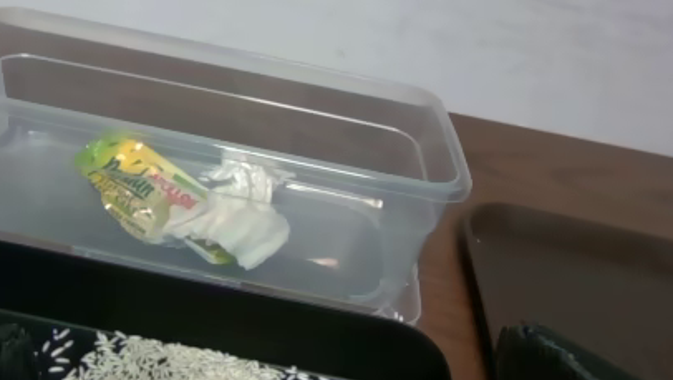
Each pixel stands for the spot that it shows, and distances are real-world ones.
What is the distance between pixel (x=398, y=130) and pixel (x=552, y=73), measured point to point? 31.6 centimeters
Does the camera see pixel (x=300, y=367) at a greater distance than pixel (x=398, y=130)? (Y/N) N
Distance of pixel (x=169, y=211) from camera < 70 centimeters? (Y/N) Y
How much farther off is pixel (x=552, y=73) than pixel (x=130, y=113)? 23.4 centimeters
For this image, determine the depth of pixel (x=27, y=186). 29.0 centimeters
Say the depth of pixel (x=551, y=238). 46.1 centimeters
